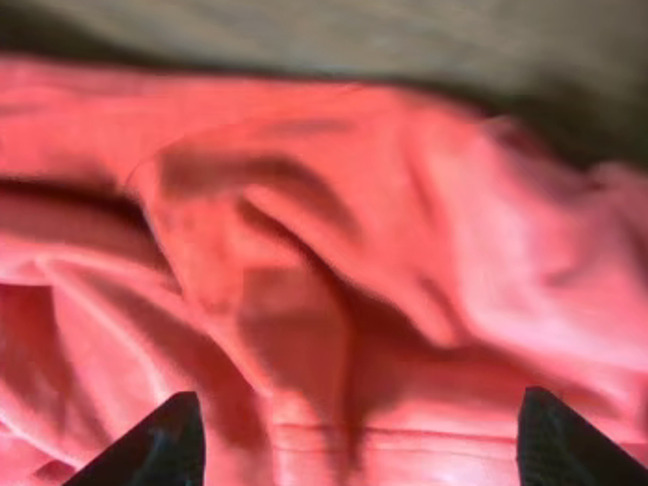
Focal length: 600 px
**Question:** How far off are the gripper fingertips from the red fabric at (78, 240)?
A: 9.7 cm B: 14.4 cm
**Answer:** B

